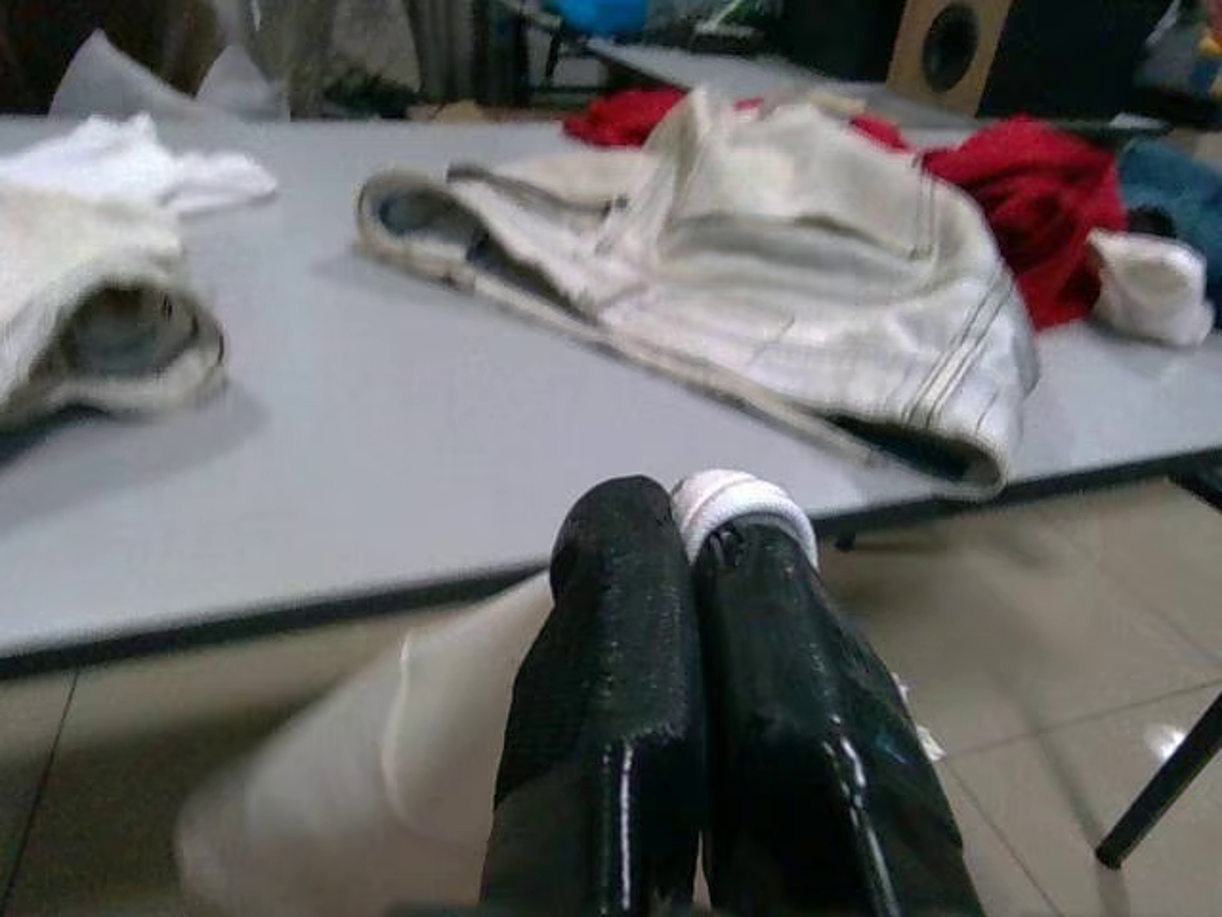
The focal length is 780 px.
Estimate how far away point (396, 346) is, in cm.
39.5
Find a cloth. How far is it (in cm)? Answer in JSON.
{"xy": [736, 256], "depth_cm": 42.1}
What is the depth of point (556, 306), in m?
0.433
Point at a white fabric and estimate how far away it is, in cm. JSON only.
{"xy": [1152, 297], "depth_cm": 45.7}
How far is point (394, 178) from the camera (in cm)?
46.9
